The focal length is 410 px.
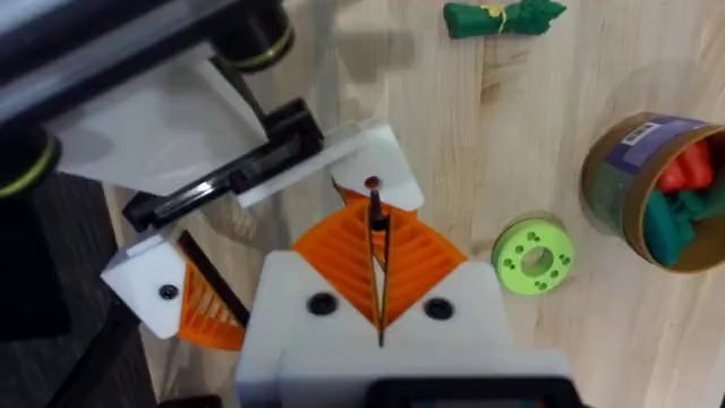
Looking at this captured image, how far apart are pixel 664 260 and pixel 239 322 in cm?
37.1

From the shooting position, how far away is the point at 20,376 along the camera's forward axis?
4.555 ft

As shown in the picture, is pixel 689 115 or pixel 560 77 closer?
pixel 560 77

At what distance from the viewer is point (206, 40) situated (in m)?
0.084

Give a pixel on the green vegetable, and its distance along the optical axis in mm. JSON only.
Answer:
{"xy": [497, 17], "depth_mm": 360}

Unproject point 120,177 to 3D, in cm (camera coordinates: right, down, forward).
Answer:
(-9.0, -0.8, 15.1)

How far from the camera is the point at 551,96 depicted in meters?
0.414

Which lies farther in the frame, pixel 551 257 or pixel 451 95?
pixel 551 257

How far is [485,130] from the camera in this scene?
415 mm

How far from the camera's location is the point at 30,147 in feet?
0.303

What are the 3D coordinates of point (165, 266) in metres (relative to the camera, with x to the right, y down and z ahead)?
(-0.110, 0.038, 0.225)

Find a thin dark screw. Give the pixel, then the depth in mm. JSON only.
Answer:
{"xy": [376, 210], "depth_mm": 186}

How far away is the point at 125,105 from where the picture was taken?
0.384 ft

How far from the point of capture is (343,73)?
1.239 feet

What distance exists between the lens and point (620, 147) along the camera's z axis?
0.403 m

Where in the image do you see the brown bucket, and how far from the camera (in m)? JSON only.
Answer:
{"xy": [617, 180], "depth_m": 0.387}

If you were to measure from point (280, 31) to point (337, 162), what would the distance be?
0.125 m

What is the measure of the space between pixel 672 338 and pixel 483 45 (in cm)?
47.5

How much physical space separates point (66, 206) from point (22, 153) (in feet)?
4.568
